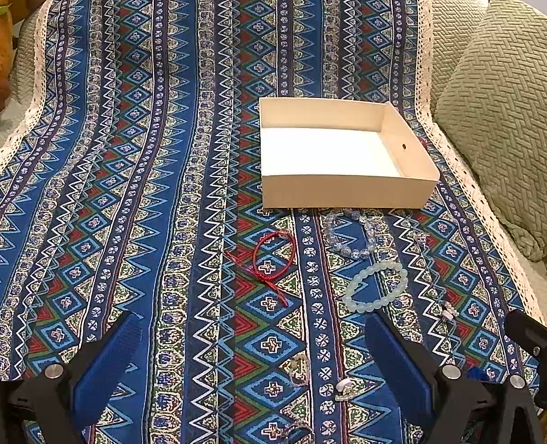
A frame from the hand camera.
the spot at (x=101, y=242) observed depth (meters): 0.272
distance between the spot at (x=101, y=242) and the spot at (x=405, y=240) (meters): 0.339
nearer item, the spot at (x=174, y=236) vs the spot at (x=197, y=312): spot at (x=197, y=312)
the spot at (x=197, y=312) / the spot at (x=310, y=200) distance (meters): 0.162
the spot at (x=199, y=222)/the spot at (x=211, y=301) closer to camera: spot at (x=211, y=301)
measured depth of the spot at (x=405, y=240) (meters): 0.280
the spot at (x=310, y=200) camera range (meters): 0.294
